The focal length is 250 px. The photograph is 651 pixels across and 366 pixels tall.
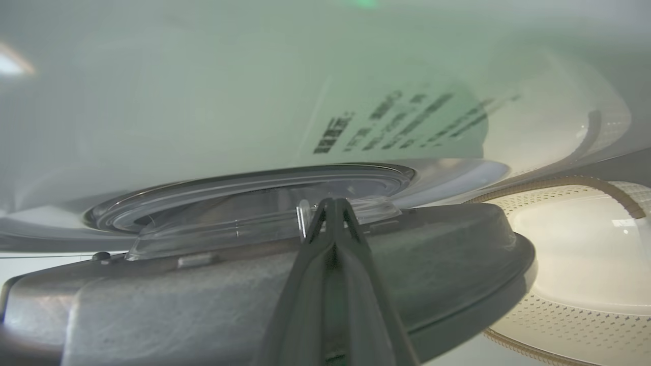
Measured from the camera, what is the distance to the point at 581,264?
1.148 feet

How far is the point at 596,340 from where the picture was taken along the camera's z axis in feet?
1.029

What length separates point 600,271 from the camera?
1.087ft

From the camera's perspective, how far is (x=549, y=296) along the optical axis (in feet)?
1.264

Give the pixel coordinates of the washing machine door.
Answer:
[457, 254]
